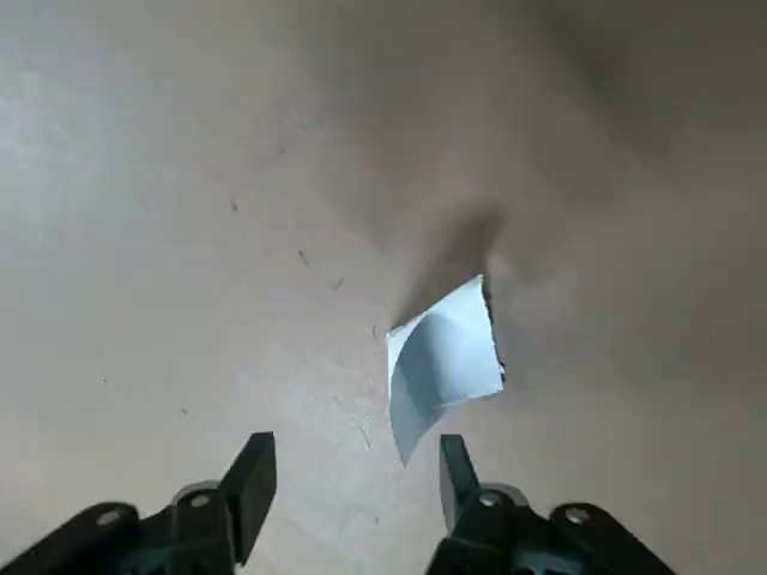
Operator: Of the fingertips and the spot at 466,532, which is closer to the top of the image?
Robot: The fingertips are nearer the top of the image than the spot at 466,532.
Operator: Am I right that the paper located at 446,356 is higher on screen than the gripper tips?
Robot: Yes.
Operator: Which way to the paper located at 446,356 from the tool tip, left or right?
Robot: My answer: right.
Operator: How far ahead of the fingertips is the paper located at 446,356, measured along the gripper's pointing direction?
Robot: Roughly 5.5 centimetres.
